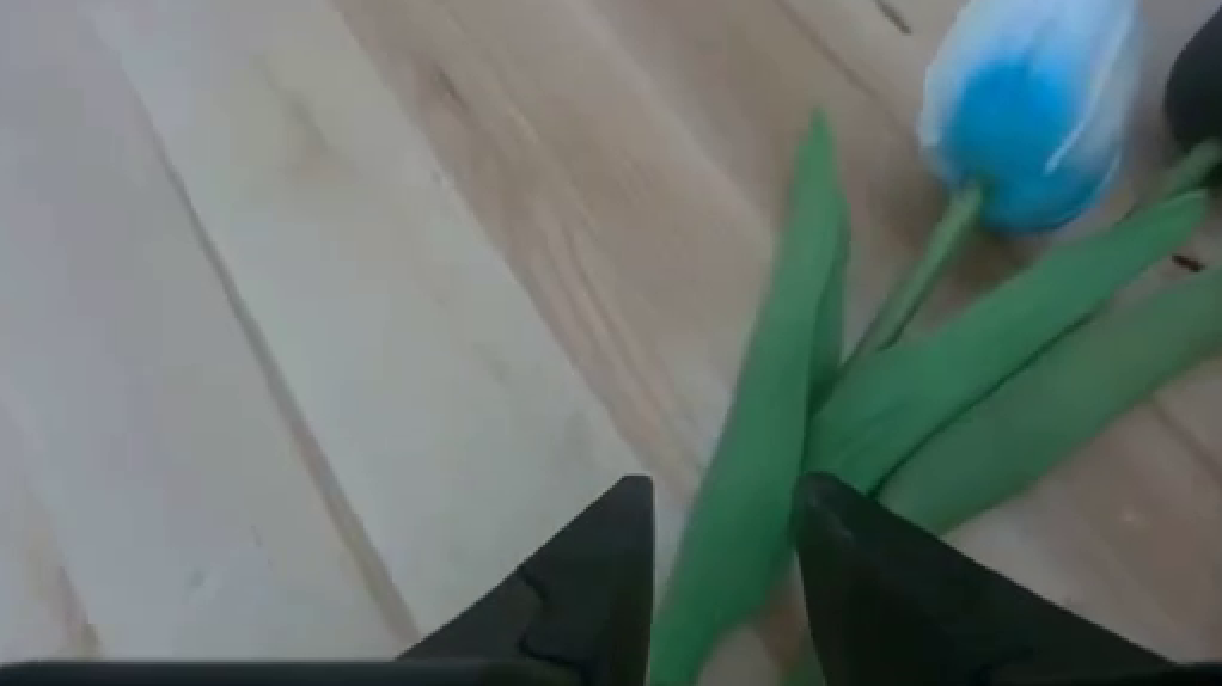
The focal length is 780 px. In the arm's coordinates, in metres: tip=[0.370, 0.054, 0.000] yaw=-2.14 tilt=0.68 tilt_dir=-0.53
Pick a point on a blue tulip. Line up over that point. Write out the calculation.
Blue tulip: pixel (1029, 94)
Where the gripper would land: (722, 511)
Error right in the picture ≈ 0.046 m
Error up in the picture ≈ 0.058 m
Picture right, in the arm's axes = (cos(yaw), sin(yaw)) = (cos(-2.14), sin(-2.14)) = (-0.539, -0.842)
Picture up, in the arm's axes = (-sin(yaw), cos(yaw)) = (0.842, -0.539)
Move = error right × picture right + error up × picture up = 0.046 × (-0.539, -0.842) + 0.058 × (0.842, -0.539) = (0.024, -0.070) m
New position = tip + move = (0.370, 0.054) + (0.024, -0.070) = (0.394, -0.016) m
Length of the move = √(0.024² + (-0.070)²) = 0.074 m
Already lined up (within 0.02 m)? 0.074 ≥ 0.02, so no
